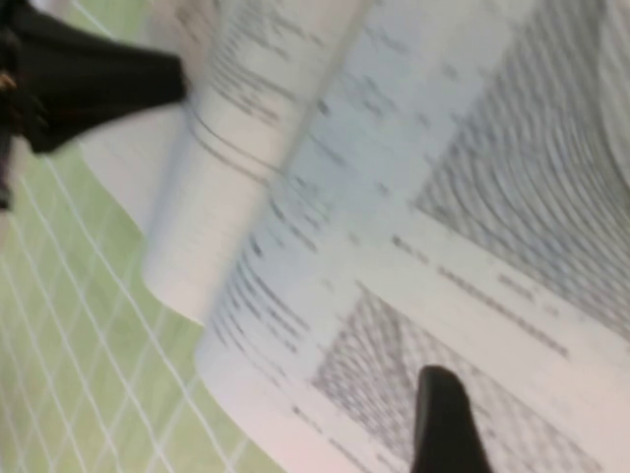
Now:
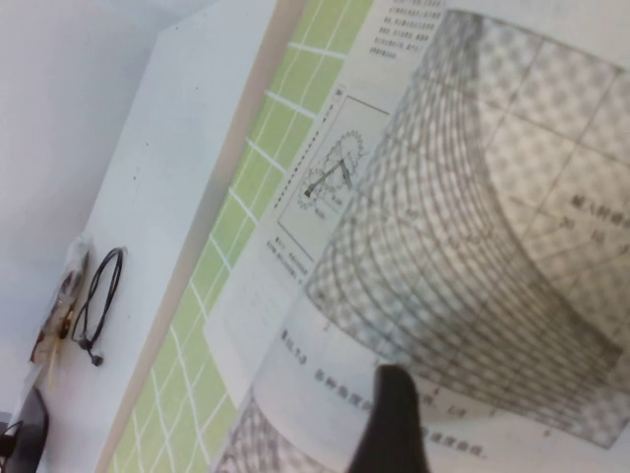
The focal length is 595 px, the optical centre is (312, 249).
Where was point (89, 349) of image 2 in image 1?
out of view
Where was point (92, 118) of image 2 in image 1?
out of view
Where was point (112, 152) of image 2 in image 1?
out of view
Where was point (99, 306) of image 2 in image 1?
out of view
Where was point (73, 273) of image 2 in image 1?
out of view
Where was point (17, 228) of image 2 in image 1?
out of view
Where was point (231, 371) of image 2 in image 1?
[94, 154]
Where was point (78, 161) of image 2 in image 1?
out of view
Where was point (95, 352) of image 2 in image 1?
out of view
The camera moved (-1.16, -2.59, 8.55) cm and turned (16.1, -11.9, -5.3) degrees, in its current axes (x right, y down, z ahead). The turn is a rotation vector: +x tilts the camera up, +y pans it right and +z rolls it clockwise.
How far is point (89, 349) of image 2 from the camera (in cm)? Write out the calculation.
Same point in image 1: out of view, so can't triangulate
Estimated depth ≈ 73.9 cm
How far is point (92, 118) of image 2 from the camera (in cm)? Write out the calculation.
Same point in image 1: out of view, so can't triangulate
Estimated depth ≈ 100.1 cm
